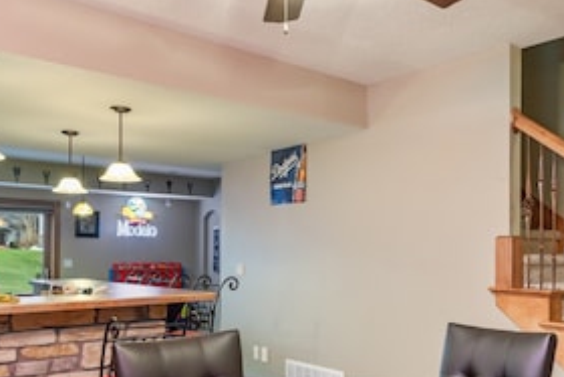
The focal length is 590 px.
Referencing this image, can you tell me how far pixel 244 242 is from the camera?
5811 millimetres

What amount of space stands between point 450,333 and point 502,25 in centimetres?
185

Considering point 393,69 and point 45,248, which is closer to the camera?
point 393,69

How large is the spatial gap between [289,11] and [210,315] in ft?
10.6

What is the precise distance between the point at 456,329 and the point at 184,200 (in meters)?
9.02

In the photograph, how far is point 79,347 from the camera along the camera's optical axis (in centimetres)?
342

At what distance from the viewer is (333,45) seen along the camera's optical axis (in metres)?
3.77

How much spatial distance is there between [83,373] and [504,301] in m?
2.46

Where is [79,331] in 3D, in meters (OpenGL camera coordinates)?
(-1.11, -0.82, -3.43)

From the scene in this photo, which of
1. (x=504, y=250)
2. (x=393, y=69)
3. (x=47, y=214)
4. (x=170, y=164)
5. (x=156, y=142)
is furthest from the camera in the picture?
(x=47, y=214)

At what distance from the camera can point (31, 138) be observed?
6.06m

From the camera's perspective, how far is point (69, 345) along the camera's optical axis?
11.1 ft

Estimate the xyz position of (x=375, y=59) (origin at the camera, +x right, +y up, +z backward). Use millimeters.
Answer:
(635, 830, -3957)

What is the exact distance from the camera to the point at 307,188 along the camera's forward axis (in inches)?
201

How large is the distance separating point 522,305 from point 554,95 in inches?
75.0

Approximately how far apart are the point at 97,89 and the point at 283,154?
1930 millimetres

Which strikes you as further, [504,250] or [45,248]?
[45,248]

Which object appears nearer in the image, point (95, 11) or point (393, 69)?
point (95, 11)

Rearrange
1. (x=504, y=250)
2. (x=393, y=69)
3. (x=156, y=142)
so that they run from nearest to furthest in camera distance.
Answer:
(x=504, y=250), (x=393, y=69), (x=156, y=142)

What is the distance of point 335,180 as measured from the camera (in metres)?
4.81

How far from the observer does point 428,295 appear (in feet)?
12.6

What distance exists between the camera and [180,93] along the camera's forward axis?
152 inches

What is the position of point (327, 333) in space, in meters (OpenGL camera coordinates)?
(0.38, -1.18, -4.66)
